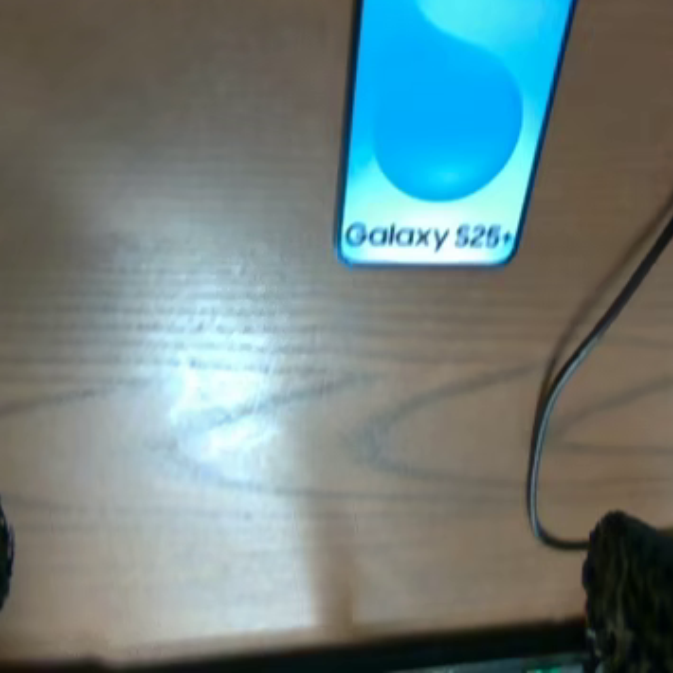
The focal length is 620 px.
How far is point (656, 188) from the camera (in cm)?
25.3
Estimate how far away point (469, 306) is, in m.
0.270
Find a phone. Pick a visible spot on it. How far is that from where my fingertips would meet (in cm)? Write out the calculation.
Where the fingertips would meet: at (289, 551), depth ≈ 9.5 cm
Phone: at (457, 50), depth ≈ 20.9 cm
Ahead = object depth - fingertip depth = 20.9 - 9.5 = 11.4 cm
Right of the fingertips ≈ 5.6 cm
Down from the fingertips ≈ -13.0 cm
Straight-line distance = sqrt(ahead^2 + right^2 + down^2) = sqrt(11.4^2 + 5.6^2 + (-13.0)^2) = 18.2 cm
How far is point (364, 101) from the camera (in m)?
0.214
